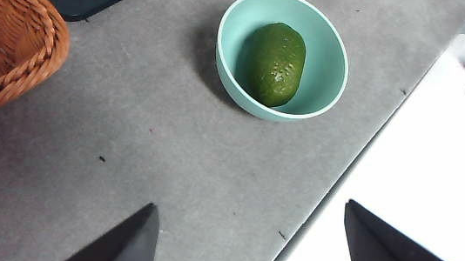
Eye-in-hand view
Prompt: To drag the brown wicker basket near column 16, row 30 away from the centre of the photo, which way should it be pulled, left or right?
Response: left

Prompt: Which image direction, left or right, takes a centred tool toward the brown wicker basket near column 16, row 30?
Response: left

